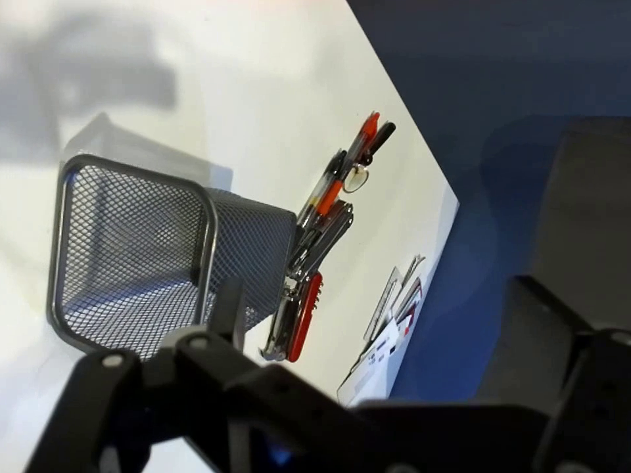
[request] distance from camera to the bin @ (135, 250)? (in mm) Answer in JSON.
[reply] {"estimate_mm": 288}
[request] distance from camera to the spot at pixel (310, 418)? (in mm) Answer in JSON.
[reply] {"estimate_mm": 84}
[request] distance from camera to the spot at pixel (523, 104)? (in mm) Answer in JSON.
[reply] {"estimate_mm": 804}
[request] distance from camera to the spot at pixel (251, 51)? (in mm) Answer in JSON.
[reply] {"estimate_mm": 326}
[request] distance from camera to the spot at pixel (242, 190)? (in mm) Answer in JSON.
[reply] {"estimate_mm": 356}
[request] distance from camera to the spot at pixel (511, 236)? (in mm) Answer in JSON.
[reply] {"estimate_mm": 763}
